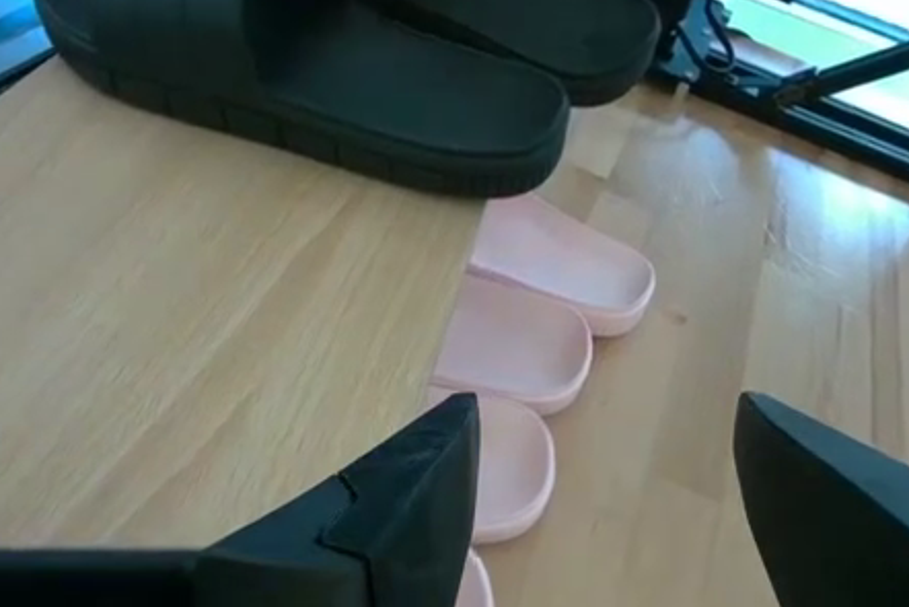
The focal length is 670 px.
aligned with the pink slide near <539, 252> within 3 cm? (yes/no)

No.

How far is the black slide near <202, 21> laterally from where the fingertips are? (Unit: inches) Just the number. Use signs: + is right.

-5.6

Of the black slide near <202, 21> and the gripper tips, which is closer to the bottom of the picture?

The gripper tips.

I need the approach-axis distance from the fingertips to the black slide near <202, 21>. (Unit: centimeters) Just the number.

19.2

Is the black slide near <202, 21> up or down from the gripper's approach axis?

up

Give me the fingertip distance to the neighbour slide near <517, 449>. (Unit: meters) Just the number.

0.255

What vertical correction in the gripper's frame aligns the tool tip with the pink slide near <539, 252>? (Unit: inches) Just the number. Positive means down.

2.5

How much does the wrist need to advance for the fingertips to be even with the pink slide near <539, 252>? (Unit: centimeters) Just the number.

34.8

